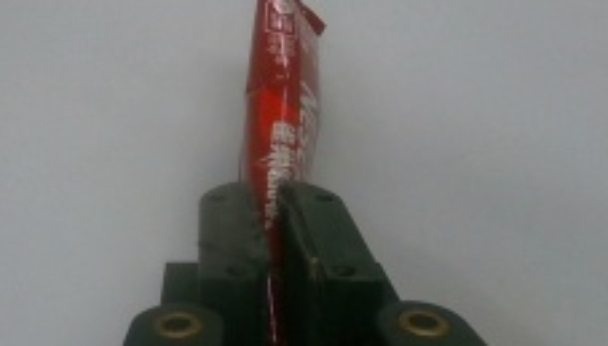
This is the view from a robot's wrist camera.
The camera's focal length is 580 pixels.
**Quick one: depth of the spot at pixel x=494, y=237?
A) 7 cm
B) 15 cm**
B) 15 cm

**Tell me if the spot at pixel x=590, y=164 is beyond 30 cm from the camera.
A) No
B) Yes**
A) No

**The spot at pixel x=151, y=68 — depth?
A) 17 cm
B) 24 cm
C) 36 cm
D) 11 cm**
A) 17 cm

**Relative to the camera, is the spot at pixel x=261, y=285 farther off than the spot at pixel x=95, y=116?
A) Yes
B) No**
B) No

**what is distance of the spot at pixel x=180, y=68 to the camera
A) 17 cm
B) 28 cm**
A) 17 cm

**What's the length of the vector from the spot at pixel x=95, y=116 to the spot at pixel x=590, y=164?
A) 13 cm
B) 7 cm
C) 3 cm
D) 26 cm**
A) 13 cm

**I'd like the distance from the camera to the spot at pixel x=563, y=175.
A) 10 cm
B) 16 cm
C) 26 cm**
B) 16 cm

